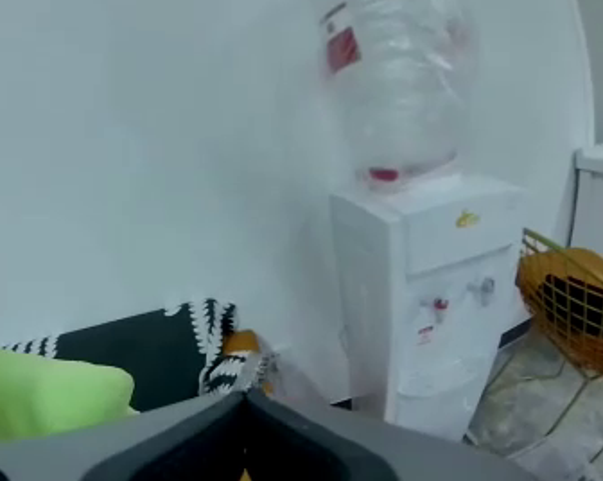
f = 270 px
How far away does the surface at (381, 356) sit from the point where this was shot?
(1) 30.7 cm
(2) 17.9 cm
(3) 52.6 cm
3
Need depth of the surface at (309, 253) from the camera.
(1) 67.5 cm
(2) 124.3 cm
1
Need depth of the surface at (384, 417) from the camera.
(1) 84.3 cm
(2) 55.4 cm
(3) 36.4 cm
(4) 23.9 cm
2
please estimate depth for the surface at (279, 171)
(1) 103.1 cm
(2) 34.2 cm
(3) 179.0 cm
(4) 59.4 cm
4
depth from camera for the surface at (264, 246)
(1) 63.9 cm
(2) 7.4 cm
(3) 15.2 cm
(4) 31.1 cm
1
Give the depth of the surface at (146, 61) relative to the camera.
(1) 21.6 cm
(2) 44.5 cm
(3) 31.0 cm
2
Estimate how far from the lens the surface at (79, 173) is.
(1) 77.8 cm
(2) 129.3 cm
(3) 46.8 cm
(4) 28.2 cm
3
